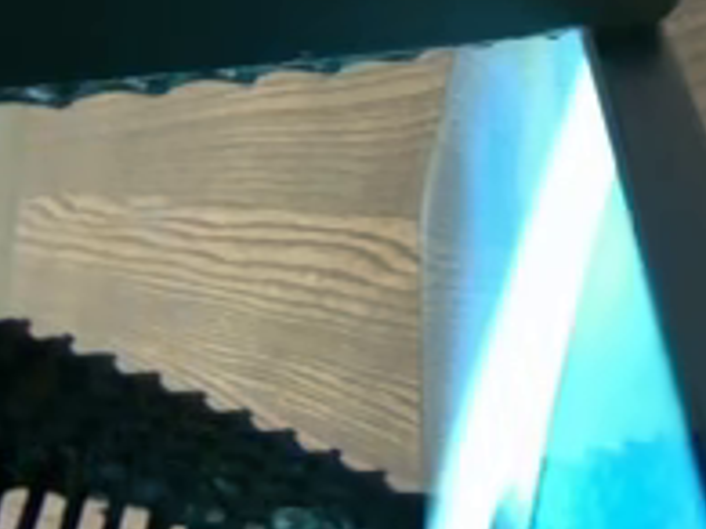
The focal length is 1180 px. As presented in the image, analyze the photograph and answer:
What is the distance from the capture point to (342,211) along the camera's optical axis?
423mm

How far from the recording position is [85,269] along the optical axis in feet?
2.229

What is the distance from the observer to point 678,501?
61 mm

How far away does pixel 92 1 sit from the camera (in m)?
0.080

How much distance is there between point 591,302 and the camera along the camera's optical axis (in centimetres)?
8.2

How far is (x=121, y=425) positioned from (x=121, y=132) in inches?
19.89

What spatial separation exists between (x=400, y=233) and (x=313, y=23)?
0.990 ft

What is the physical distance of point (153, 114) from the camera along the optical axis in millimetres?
613

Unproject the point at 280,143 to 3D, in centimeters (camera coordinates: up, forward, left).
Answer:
(4.8, 47.3, 2.6)

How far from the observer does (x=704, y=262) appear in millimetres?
70

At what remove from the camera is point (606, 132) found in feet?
0.273

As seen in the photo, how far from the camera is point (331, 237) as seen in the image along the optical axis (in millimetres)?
427

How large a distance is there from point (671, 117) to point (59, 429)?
0.101 m

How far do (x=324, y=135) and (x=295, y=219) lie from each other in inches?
1.39

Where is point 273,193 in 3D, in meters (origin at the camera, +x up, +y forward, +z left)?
(0.028, 0.475, 0.029)

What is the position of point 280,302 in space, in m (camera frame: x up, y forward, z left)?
(-0.014, 0.458, 0.025)
